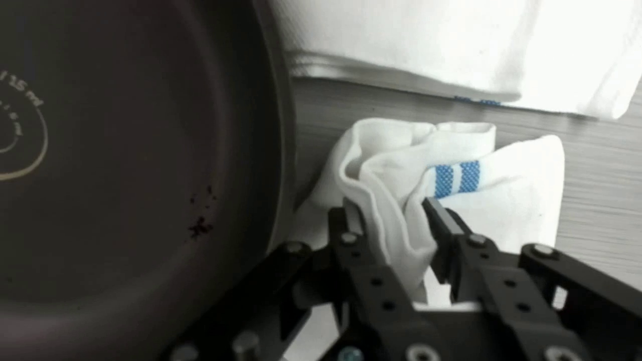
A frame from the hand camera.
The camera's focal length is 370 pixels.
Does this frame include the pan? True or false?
True

